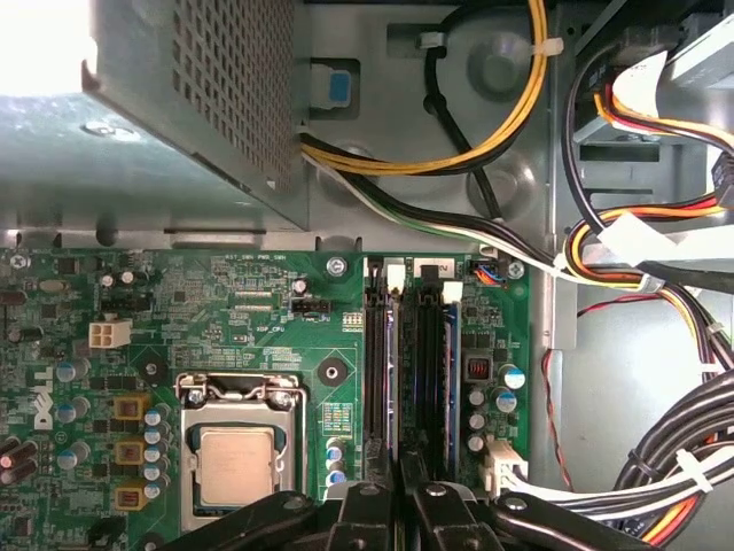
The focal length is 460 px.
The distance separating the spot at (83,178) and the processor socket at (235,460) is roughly 131 mm.
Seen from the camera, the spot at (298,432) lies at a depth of 187 mm.
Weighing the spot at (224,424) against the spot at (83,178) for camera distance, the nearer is the spot at (83,178).
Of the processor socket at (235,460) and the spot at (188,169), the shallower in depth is the spot at (188,169).
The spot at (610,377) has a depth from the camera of 201 mm.
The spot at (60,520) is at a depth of 190 mm.
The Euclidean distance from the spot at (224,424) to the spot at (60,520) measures 83 mm.
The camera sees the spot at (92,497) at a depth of 190 mm.
